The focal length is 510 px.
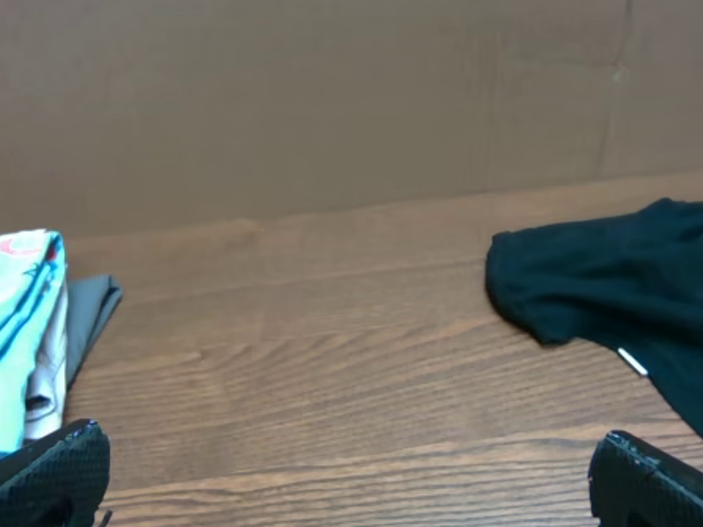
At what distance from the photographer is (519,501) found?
0.27 meters

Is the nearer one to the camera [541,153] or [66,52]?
[66,52]

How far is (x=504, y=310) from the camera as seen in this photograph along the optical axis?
40.7cm

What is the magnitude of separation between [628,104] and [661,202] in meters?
0.14

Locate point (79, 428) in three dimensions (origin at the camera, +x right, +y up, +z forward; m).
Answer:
(-0.047, -0.028, 0.087)

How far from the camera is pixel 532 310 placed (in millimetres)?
396

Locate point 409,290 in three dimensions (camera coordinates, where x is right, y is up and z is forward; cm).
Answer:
(5.1, -2.4, 45.0)

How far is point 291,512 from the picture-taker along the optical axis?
0.27 meters

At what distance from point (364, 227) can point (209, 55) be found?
236 millimetres

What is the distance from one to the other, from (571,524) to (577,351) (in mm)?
140

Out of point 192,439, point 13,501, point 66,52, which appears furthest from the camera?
point 66,52

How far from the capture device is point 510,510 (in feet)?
0.85

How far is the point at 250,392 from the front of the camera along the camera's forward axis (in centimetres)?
35.3

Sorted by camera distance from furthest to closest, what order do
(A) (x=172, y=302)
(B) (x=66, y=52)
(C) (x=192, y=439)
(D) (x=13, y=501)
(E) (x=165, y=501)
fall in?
(B) (x=66, y=52)
(A) (x=172, y=302)
(C) (x=192, y=439)
(E) (x=165, y=501)
(D) (x=13, y=501)

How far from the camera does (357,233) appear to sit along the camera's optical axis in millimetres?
556

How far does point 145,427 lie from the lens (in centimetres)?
33.1

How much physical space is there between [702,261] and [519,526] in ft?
1.02

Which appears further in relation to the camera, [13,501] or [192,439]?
[192,439]

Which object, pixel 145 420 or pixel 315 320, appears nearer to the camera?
pixel 145 420

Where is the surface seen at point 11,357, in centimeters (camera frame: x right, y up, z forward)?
(-20.9, -5.8, 31.2)

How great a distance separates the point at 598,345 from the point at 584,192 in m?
0.30

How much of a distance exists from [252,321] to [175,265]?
0.15 m

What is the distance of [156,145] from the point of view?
557 millimetres
